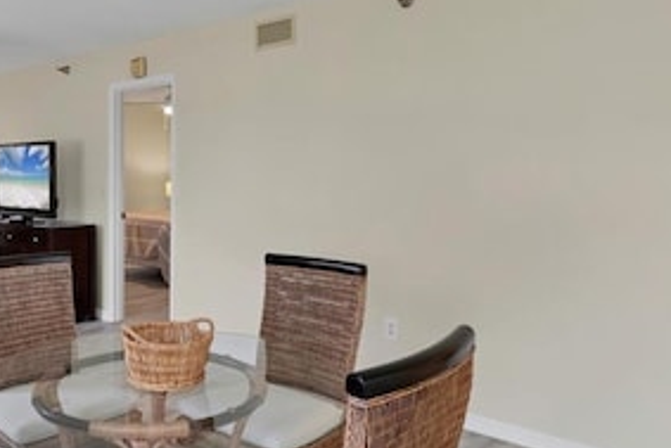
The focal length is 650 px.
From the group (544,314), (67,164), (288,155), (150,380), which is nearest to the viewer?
(150,380)

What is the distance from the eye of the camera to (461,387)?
1.36 meters

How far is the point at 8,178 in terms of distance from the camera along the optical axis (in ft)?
20.0

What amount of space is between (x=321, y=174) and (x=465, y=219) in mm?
919

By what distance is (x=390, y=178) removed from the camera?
3.66 meters

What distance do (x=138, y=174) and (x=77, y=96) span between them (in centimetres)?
312

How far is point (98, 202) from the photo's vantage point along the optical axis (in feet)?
17.8

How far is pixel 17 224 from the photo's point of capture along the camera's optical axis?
18.4 feet

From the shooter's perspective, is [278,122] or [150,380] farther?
[278,122]

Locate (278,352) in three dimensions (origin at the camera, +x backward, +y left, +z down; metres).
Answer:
(-2.53, 0.24, 0.48)

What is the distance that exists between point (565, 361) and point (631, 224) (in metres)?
0.68

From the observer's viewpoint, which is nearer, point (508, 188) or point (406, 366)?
point (406, 366)

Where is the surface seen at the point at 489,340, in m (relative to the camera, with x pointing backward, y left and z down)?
(-3.43, -0.70, 0.54)

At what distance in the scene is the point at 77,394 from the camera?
1.95m

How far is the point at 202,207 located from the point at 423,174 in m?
1.74

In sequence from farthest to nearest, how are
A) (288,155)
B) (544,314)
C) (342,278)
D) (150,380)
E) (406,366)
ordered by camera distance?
(288,155)
(544,314)
(342,278)
(150,380)
(406,366)

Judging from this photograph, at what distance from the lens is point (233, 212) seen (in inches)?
173

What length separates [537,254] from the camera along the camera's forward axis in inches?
128

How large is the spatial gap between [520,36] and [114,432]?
2541 millimetres

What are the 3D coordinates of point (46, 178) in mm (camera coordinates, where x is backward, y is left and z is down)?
(-5618, 2682, -415)

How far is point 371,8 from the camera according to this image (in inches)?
144

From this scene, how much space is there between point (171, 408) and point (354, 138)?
2.23 m

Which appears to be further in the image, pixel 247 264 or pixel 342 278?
pixel 247 264
